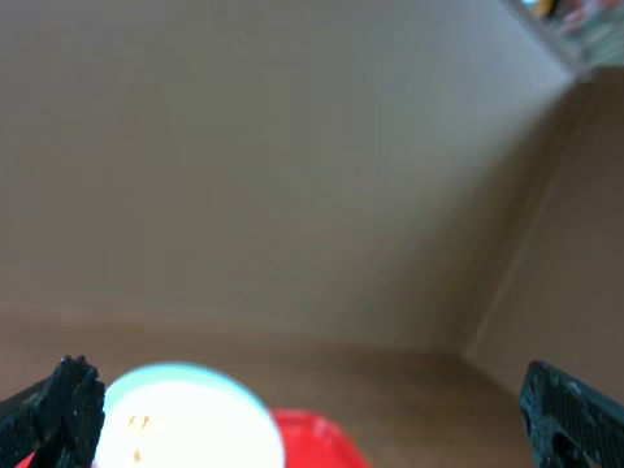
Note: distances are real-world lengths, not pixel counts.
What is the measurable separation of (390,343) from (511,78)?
0.613 meters

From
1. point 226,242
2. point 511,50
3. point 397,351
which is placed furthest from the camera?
point 397,351

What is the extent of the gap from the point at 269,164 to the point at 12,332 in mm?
398

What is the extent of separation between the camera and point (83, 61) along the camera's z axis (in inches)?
19.42

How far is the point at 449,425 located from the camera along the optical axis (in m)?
0.691

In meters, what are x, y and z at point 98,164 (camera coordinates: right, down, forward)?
(-0.275, -0.089, 0.539)

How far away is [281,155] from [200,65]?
175 mm

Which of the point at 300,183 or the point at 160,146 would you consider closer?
the point at 160,146

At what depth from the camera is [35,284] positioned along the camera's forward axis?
1.806 feet

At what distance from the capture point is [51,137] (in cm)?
50.4

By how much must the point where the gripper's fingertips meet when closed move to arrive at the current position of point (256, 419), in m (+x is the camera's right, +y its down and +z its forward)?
(-0.059, 0.166, 0.357)

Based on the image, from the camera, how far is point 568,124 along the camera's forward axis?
39.03 inches

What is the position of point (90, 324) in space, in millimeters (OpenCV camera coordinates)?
(-295, 120, 558)

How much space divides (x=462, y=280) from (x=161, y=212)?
0.707 metres

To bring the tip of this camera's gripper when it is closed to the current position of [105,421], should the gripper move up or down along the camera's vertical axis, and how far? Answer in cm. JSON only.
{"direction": "down", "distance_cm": 13.7}

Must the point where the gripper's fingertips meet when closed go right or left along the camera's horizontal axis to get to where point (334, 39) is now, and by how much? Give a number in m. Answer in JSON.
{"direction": "right", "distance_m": 0.035}

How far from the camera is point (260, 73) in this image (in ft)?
1.972

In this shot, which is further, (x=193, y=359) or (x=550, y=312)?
(x=550, y=312)

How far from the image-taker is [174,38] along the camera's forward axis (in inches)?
20.92

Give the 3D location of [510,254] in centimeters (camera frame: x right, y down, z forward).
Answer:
(48.8, 5.0, 103.7)

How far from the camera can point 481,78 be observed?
808mm

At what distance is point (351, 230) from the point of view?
78.3cm

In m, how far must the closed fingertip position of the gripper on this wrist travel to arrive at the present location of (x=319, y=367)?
0.642

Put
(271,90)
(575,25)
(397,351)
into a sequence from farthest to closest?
(575,25), (397,351), (271,90)

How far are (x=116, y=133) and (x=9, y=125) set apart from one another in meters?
0.113

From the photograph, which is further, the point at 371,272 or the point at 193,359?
the point at 371,272

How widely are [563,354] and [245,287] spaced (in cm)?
69.5
